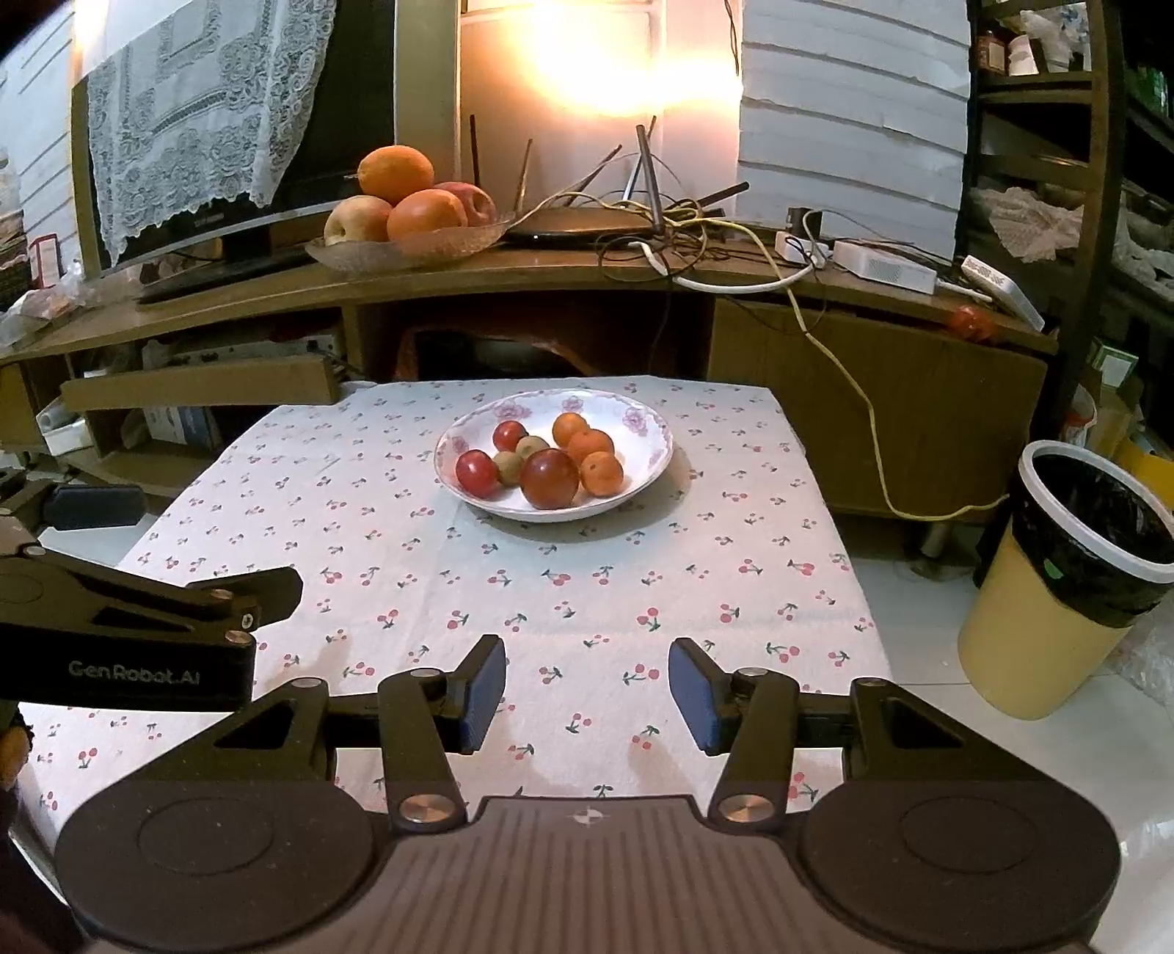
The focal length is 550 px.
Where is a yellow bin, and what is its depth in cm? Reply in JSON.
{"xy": [1049, 610], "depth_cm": 42.4}
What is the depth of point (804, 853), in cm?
4.6
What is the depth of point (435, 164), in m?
0.612
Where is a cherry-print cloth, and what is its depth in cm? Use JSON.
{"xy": [727, 555], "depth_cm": 35.1}
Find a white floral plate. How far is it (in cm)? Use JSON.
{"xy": [642, 439], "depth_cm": 43.9}
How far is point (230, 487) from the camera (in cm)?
43.0
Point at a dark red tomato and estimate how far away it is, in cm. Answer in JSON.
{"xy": [475, 465], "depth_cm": 38.5}
